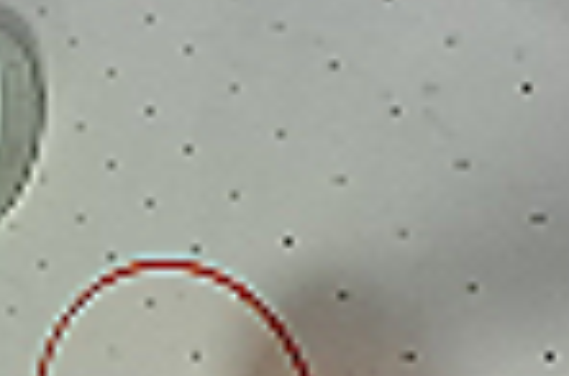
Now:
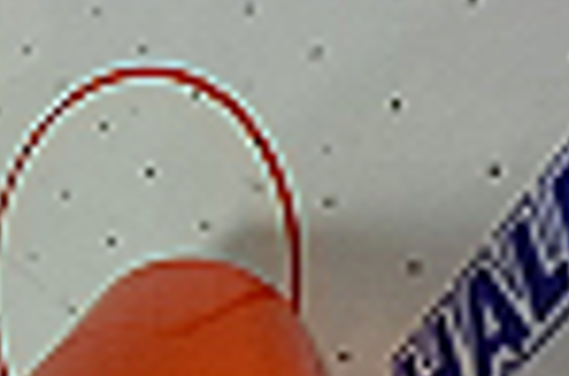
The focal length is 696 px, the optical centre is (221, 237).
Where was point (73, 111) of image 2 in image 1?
[120, 284]
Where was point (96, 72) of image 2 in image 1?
[145, 256]
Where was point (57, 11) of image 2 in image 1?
[111, 192]
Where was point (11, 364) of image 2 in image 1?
out of view
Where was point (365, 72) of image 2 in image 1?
[384, 323]
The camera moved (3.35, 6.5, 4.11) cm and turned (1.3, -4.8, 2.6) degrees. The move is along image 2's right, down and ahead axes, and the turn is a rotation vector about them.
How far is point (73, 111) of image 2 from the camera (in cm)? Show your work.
Match in image 1: (120, 284)
Lens distortion: small
Corrected for the turn = (120, 284) rotated by (-1.3, 4.8, -2.6) degrees = (181, 303)
Parallax in y = 303 - 111 = 192 px
Pixels from centre = 303 - 237 = 66 px
Depth = (focal length × move down - pixels from centre × move ahead) / parallax = (696 × 6.5 - 66 × 4.11) / 192 = (4524 - 271.26) / 192 = 4252.74 / 192 = 22.1 cm
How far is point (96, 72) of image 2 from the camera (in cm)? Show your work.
Match in image 1: (145, 256)
Lens distortion: small
Corrected for the turn = (145, 256) rotated by (-1.3, 4.8, -2.6) degrees = (205, 274)
Parallax in y = 274 - 72 = 202 px
Pixels from centre = 274 - 237 = 37 px
Depth = (focal length × move down - pixels from centre × move ahead) / parallax = (696 × 6.5 - 37 × 4.11) / 202 = (4524 - 152.07) / 202 = 4371.93 / 202 = 21.6 cm
